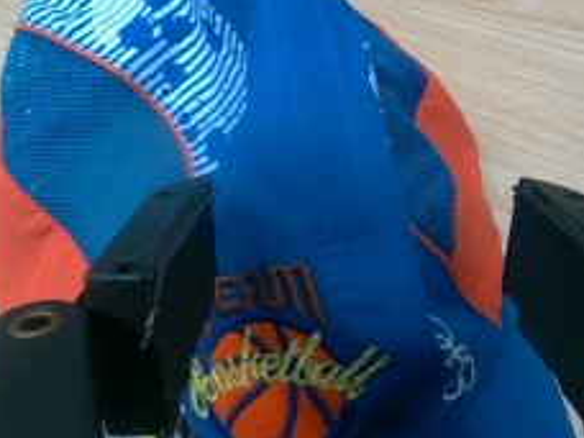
How far apart, point to point, are the spot at pixel (x=498, y=172) and the cap at (x=303, y=167)? Answer in centimetres.
Answer: 12.7 centimetres.
How far apart, point to point, are the spot at pixel (x=472, y=165) and the spot at pixel (x=19, y=242)? Answer in centimetres.
Answer: 15.3 centimetres.
How far apart, point to point, are the spot at pixel (x=257, y=367) and the spot at pixel (x=393, y=80)? Answer in centimetres.
Answer: 9.5 centimetres.
How far apart, point to point, are the spot at pixel (x=431, y=272) and the spot at pixel (x=213, y=149)? Answer in centimetres.
Answer: 7.8 centimetres.
quick q: the cap at (x=303, y=167) under 6 centimetres from the cam? Return a boolean.
Answer: False
Say which is nearer to the lens: the spot at pixel (x=213, y=149) or the spot at pixel (x=498, y=172).
Answer: The spot at pixel (x=213, y=149).
